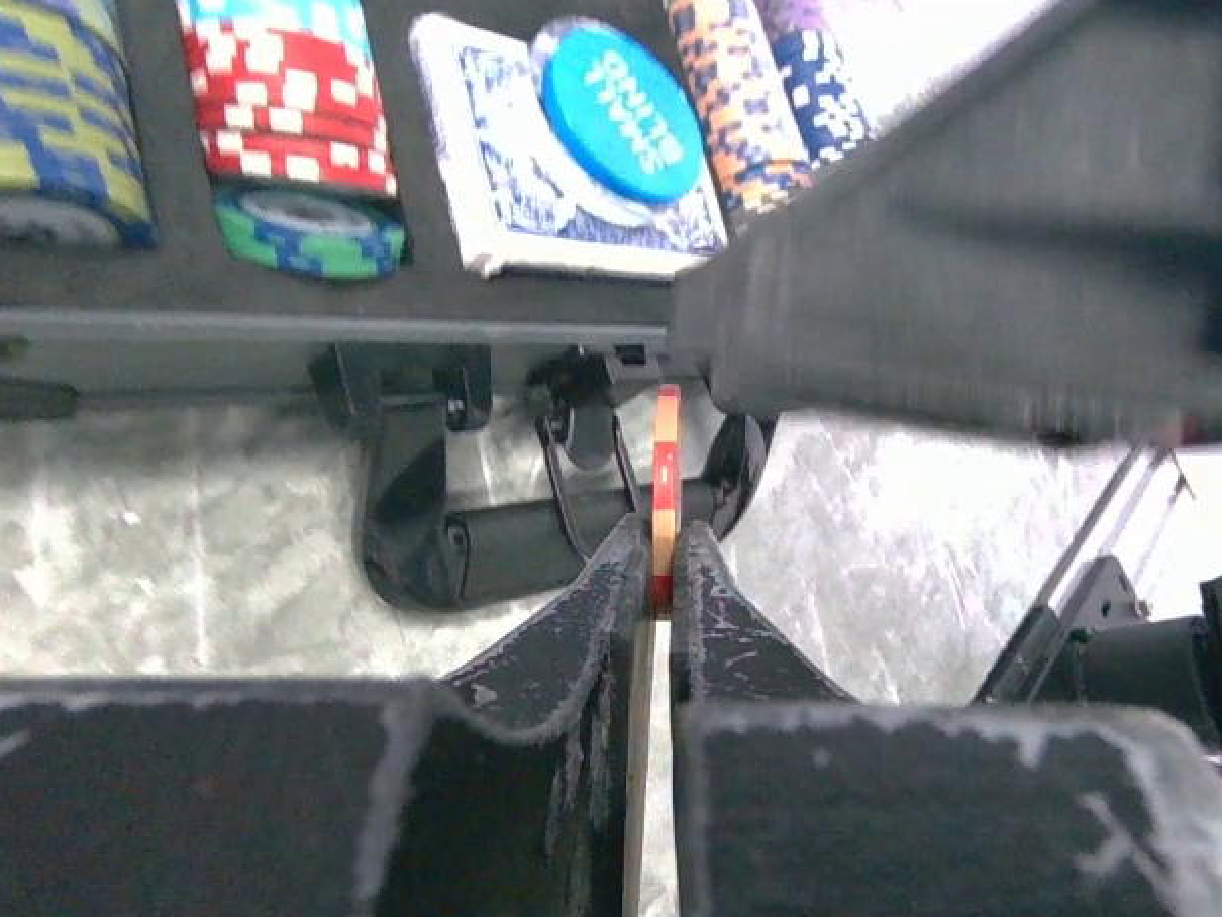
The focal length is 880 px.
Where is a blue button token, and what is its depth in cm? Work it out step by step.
Location: (619, 99)
Endpoints: (554, 42), (690, 191)
Span in the image = sqrt((690 - 554)^2 + (191 - 42)^2) = 202 px
Actual span ≈ 5.0 cm
Distance from the camera = focal length * actual span / span in the image = 880 * 5.0 / 202 = 21.8 cm
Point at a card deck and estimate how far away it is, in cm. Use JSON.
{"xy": [497, 150], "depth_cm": 21.5}
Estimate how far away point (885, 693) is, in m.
0.339
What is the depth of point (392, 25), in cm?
21.3
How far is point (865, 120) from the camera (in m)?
0.333
